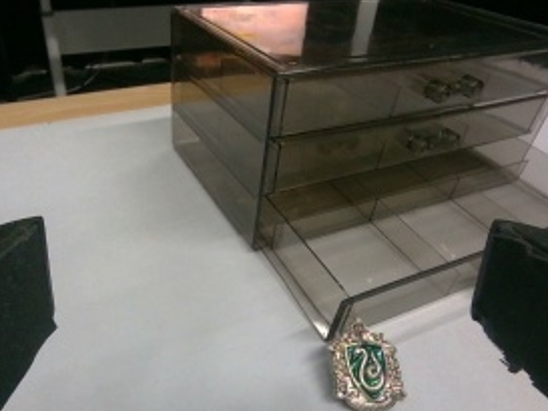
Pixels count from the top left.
Guess how far the crest pin at (366, 367) is from the lens.
Approximately 0.189 metres.
in the picture how much farther away point (147, 231) is than point (241, 343)
Approximately 0.052 metres.
From the camera, how far is the pulled-out bottom drawer at (438, 249)?
Approximately 0.275 metres.
Roughly how far is point (452, 61) from the pulled-out bottom drawer at (438, 249) in the actual scene?
Approximately 0.107 metres.
What's the camera's distance to point (394, 123)?
Approximately 0.254 metres.
Work out how far point (354, 213) is from the camera's viewpoint.
Approximately 0.289 metres.
